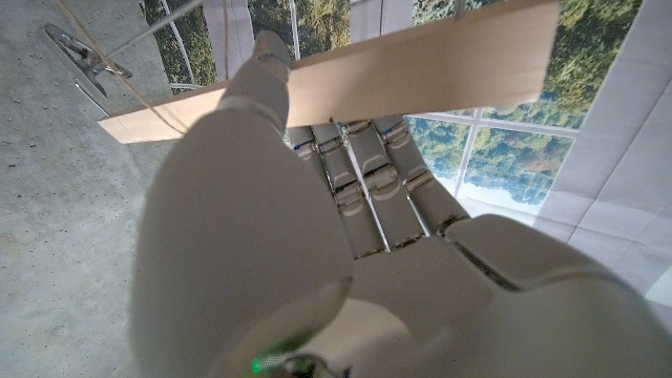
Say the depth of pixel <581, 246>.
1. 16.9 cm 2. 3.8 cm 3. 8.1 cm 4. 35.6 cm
4
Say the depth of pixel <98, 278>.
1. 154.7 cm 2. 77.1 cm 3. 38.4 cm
2
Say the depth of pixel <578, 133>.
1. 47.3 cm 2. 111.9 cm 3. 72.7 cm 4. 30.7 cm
4
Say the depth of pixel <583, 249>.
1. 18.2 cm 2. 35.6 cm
2
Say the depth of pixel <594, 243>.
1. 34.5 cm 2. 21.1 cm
1
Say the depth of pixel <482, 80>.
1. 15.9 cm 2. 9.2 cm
2
